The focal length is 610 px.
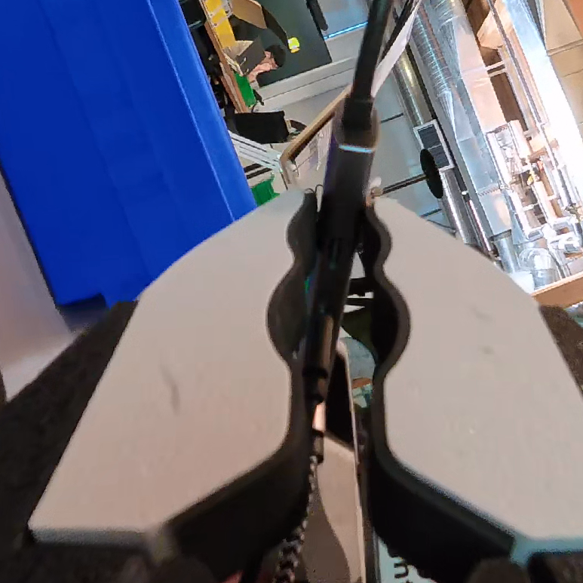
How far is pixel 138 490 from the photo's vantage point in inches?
2.76

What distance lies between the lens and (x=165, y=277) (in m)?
0.10

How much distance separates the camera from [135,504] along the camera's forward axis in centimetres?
6.9

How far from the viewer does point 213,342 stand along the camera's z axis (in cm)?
8.8

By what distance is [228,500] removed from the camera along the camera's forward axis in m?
0.07

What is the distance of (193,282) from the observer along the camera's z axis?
3.95 inches
